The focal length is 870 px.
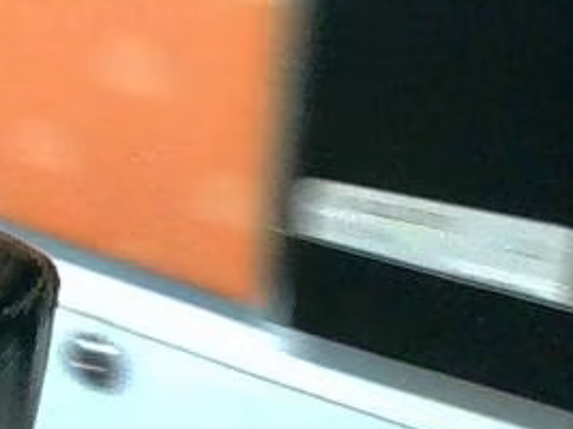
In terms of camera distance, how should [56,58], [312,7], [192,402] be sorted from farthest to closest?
[192,402], [56,58], [312,7]

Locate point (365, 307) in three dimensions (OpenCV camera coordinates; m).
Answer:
(0.021, 0.024, 0.227)

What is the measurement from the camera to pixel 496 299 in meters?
0.21

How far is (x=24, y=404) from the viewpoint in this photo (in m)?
0.09

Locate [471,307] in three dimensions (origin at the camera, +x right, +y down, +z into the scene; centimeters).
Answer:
(4.5, 2.3, 21.4)

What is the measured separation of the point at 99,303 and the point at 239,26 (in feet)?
0.37

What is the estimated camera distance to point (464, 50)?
187 millimetres

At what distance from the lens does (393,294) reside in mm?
222

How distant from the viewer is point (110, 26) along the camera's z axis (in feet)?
0.75

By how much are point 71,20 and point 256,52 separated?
55 millimetres

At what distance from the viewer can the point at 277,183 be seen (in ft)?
0.73

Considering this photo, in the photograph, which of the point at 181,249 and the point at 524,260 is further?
the point at 181,249

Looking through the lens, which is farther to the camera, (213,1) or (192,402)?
(192,402)

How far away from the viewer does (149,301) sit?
27.0 cm

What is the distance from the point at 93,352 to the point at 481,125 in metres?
0.16

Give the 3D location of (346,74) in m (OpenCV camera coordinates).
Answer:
(0.014, -0.032, 0.202)

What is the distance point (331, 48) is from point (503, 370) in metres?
0.09

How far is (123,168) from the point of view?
247mm

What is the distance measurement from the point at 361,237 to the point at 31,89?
0.10 meters

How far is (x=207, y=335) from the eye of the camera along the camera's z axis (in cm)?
26.7

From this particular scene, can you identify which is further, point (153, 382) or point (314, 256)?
point (153, 382)

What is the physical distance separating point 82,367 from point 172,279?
0.06 metres

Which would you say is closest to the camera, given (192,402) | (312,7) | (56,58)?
(312,7)
